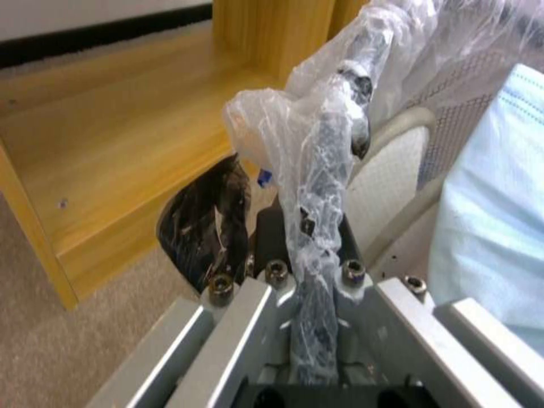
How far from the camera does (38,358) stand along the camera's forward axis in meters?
0.378

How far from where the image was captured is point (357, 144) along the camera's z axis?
10.6 centimetres

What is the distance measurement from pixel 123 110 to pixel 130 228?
208 mm

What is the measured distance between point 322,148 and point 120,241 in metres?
0.423

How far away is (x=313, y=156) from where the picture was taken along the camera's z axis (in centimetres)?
9.9

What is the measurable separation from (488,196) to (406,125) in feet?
0.162

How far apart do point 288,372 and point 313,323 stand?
0.016 meters

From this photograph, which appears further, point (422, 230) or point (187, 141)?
point (187, 141)

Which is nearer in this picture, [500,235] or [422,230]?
[500,235]

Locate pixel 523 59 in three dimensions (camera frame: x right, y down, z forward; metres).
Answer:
(0.126, -0.055, 0.137)

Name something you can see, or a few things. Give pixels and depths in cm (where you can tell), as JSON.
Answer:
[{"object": "crinkled clear liner", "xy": [318, 169]}, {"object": "mask", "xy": [492, 226], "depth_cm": 13.1}]

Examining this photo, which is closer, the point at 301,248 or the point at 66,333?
the point at 301,248

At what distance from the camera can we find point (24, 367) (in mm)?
371

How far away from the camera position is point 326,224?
98 mm

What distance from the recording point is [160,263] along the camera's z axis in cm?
48.6

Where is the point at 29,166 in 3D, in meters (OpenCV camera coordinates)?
(-0.377, -0.046, 0.429)

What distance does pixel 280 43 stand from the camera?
710 mm

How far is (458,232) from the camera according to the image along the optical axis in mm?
138
